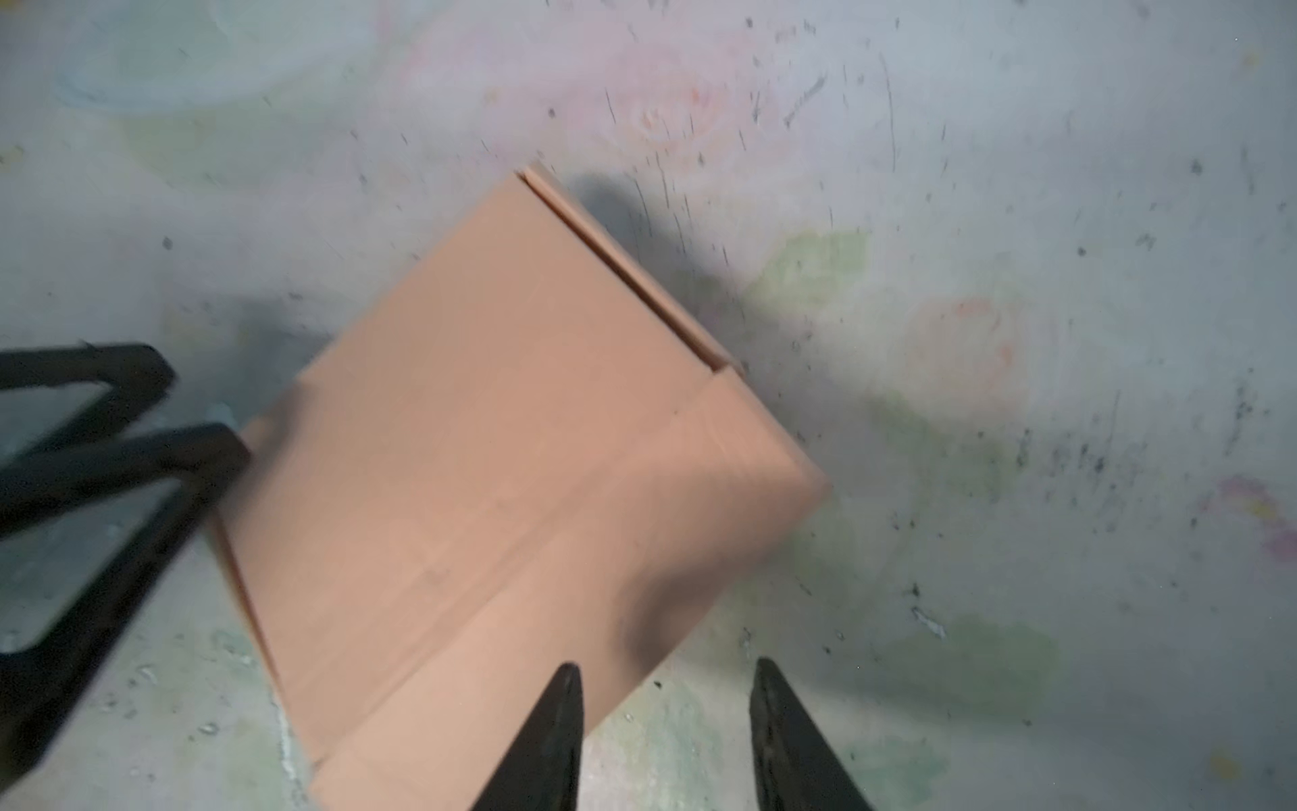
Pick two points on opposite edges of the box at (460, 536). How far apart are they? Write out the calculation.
Actual size ≈ 15.4 cm
Opposite edges: (284, 704), (692, 319)
Size in the image = √((692 − 284)² + (704 − 319)²) = 561 px
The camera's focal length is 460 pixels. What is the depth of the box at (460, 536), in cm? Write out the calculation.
Distance = focal length × actual size ÷ size in the image = 460 × 15.4 ÷ 561 = 12.6 cm
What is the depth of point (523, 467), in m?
0.129
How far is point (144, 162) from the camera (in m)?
0.244
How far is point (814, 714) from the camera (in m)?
0.149
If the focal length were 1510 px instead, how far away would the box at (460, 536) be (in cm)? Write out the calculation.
Distance = focal length × actual size ÷ size in the image = 1510 × 15.4 ÷ 561 = 41.5 cm
